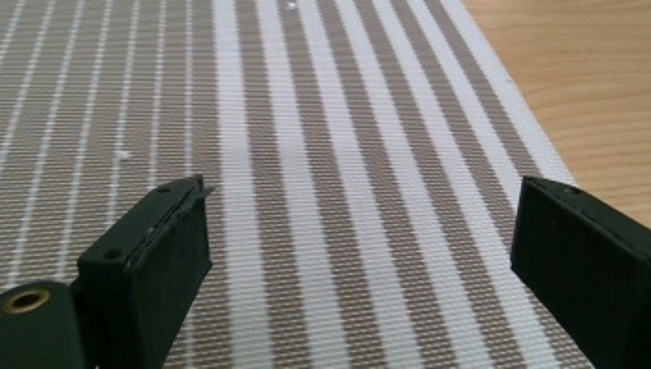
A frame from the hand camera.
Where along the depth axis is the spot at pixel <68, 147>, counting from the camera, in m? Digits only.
0.151

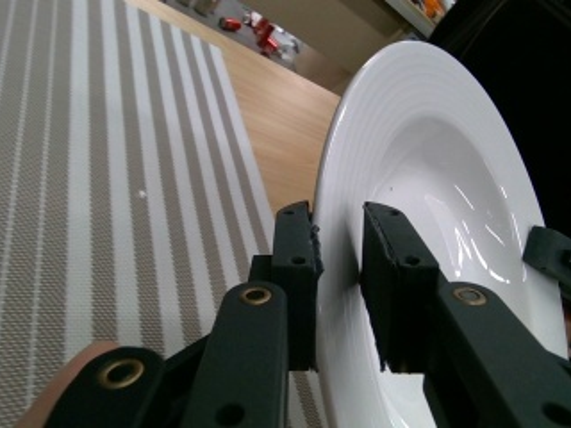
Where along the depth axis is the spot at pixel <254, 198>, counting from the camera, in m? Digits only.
0.321

